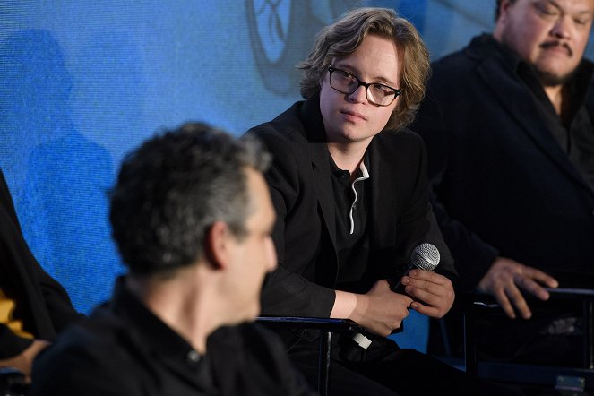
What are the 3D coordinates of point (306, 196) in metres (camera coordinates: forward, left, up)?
(5.18, -0.03, 0.00)

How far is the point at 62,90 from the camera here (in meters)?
6.37

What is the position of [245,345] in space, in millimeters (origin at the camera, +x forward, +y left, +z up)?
(3121, 95, -275)

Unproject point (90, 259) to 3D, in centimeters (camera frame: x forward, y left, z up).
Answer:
(652, 80, -24)

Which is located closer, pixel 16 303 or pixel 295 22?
pixel 16 303

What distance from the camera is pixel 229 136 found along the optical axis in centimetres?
270

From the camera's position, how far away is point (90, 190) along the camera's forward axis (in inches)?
253

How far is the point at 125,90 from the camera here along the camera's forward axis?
256 inches

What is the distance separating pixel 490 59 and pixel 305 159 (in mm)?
2199

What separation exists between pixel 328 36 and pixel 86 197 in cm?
142

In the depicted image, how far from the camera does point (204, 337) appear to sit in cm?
275

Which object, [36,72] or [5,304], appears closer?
[5,304]

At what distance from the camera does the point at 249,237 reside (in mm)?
2670

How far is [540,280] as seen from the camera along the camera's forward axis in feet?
20.5

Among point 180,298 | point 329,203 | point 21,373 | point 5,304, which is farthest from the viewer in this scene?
point 329,203

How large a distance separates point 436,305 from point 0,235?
1562 mm

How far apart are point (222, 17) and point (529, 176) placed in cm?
147

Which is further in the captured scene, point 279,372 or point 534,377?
point 534,377

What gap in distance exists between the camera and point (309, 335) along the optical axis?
5238mm

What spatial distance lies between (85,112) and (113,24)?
0.35m

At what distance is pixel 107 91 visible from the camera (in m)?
6.46

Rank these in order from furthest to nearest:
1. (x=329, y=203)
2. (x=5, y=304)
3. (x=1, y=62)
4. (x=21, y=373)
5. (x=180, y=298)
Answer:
(x=1, y=62) > (x=329, y=203) > (x=5, y=304) > (x=21, y=373) > (x=180, y=298)

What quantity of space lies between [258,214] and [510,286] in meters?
3.67
